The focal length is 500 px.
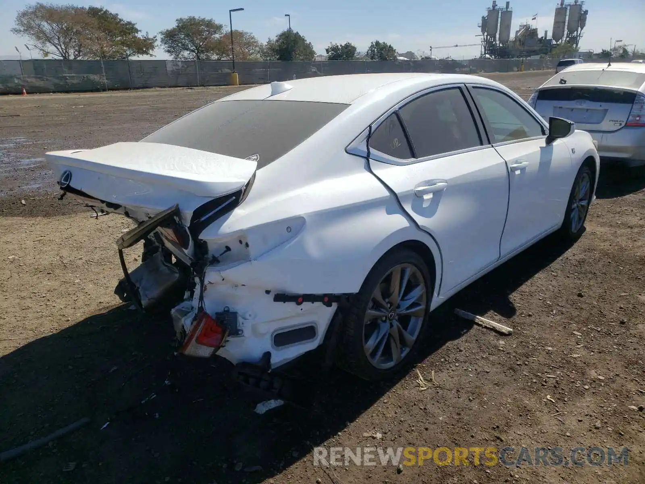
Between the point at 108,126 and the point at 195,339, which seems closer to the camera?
the point at 195,339

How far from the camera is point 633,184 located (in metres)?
7.68

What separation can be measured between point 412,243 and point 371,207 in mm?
424

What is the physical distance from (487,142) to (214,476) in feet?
9.46

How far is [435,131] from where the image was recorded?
336cm

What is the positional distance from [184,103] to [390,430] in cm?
2239

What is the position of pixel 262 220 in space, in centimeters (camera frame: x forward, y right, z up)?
(231, -28, 10)

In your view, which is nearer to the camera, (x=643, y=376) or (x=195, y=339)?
(x=195, y=339)

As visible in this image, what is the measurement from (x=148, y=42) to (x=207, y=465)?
6877cm

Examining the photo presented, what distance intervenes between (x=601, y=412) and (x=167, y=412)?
2452 mm

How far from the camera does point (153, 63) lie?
36125mm

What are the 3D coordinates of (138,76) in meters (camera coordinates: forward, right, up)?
(35.56, -13.13, 11.83)

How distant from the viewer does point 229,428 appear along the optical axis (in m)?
2.71

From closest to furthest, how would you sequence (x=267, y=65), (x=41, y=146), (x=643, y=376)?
(x=643, y=376) < (x=41, y=146) < (x=267, y=65)

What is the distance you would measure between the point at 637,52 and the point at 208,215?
88304mm

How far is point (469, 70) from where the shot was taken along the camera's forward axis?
181ft

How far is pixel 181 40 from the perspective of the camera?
6700 centimetres

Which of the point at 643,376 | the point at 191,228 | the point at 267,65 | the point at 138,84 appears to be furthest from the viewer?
the point at 267,65

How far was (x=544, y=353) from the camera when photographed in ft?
11.0

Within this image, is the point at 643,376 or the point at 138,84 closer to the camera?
the point at 643,376

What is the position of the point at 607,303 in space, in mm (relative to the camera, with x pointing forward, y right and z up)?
(3984, 2281, -496)

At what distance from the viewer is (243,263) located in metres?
2.27

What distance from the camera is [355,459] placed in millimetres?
2512
